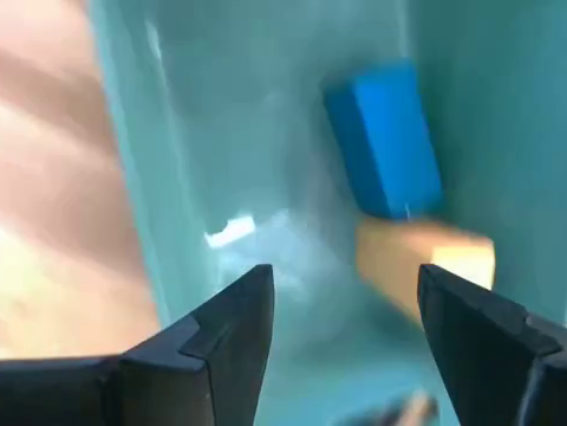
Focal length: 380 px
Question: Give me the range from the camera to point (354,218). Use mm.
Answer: around 192 millimeters

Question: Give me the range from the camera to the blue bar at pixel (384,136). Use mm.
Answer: around 158 millimeters

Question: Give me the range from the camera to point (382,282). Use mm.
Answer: around 173 millimeters

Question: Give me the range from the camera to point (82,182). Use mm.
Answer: around 161 millimeters

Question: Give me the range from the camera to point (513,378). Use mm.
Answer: around 61 millimeters

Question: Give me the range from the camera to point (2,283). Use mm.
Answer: around 161 millimeters

